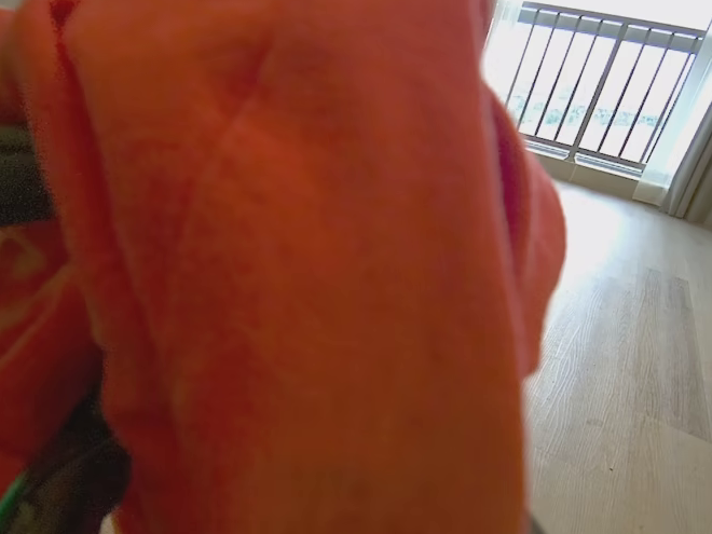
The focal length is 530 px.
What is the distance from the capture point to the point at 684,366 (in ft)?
4.830

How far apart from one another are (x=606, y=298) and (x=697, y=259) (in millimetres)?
956

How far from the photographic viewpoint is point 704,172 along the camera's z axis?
3204 millimetres

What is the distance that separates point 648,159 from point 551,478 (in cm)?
301.9

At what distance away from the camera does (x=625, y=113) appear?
3479 mm

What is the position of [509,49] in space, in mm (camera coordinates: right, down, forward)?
(942, -1363, 3572)

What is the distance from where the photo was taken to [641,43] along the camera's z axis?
10.976 ft

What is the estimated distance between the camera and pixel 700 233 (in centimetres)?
293.9

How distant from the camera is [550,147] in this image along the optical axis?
11.863ft

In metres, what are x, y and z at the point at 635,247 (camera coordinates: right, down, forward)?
(1.127, -0.079, 2.438)

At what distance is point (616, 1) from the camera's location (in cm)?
333.3

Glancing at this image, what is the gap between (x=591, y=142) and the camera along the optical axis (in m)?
3.585

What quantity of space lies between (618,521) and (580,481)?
78 millimetres

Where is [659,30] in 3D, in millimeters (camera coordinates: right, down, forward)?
(1670, -1319, 3297)

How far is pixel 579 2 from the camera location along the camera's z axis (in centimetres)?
340.1
